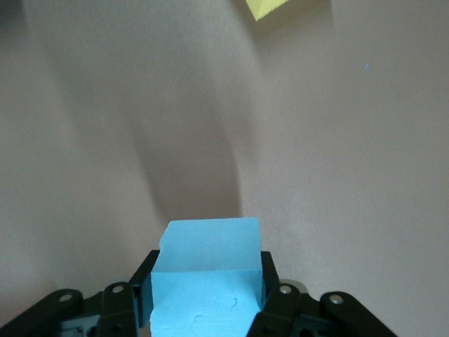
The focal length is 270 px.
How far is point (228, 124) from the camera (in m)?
0.218
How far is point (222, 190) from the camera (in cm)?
23.1
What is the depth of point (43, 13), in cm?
20.1
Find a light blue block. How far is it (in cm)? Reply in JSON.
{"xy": [206, 274], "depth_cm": 12.8}
